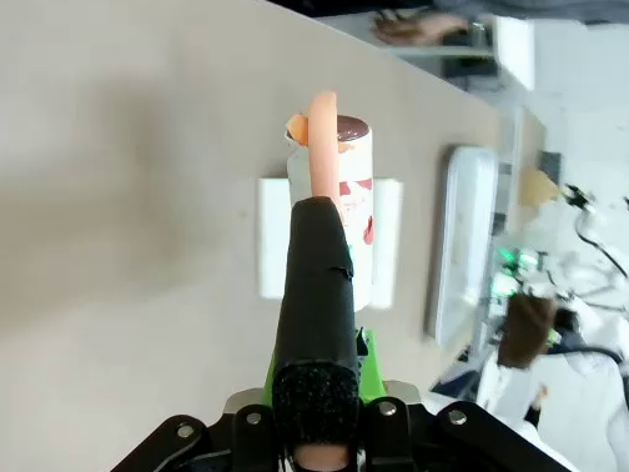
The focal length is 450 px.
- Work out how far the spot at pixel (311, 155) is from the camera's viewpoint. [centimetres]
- Close to 19.6 centimetres.
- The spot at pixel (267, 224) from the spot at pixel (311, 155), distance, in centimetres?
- About 17.9 centimetres, straight-line.
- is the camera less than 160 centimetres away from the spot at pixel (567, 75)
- no
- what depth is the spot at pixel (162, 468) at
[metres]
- 0.089 metres from the camera.
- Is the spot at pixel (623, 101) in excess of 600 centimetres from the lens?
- no
